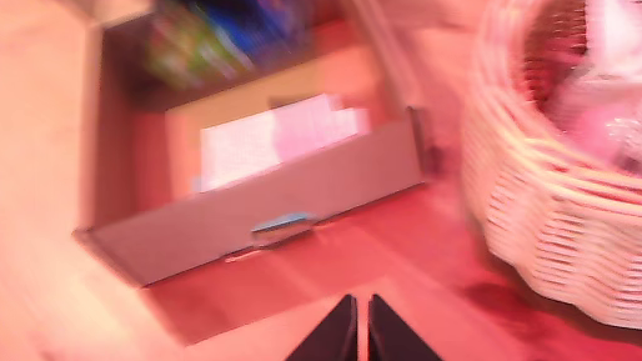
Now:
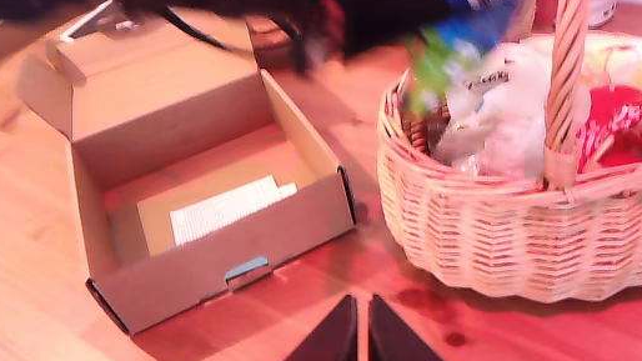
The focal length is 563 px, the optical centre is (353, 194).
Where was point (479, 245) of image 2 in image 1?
[602, 271]
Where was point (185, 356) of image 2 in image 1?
[195, 328]
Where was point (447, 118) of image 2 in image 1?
[584, 49]
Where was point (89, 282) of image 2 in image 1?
[76, 233]
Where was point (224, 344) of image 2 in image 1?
[241, 319]
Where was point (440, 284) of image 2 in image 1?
[528, 288]
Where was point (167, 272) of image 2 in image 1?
[175, 227]
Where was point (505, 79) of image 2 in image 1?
out of view
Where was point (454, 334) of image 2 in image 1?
out of view
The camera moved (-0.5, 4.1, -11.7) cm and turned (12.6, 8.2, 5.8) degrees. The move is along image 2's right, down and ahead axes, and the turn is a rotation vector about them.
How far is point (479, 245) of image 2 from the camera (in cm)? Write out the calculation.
Same point in image 1: (602, 271)
Lens distortion: small
With the camera's turn undone = (602, 271) rotated by (-12.6, -8.2, -5.8) degrees = (533, 373)
Disparity in y = 373 - 245 = 128 px
Pixels from centre = 373 - 194 = 179 px
Depth = (focal length * move down - pixels from centre * move ahead) / disparity = (563 * 4.1 - 179 * (-11.7)) / 128 = (2308.3 - (-2094.3)) / 128 = 4402.6 / 128 = 34.4 cm
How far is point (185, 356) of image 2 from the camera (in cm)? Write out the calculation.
Same point in image 1: (195, 328)
Lens distortion: small
With the camera's turn undone = (195, 328) rotated by (-12.6, -8.2, -5.8) degrees = (109, 503)
Disparity in y = 503 - 356 = 147 px
Pixels from centre = 503 - 194 = 309 px
Depth = (focal length * move down - pixels from centre * move ahead) / disparity = (563 * 4.1 - 309 * (-11.7)) / 147 = (2308.3 - (-3615.3)) / 147 = 5923.6 / 147 = 40.3 cm
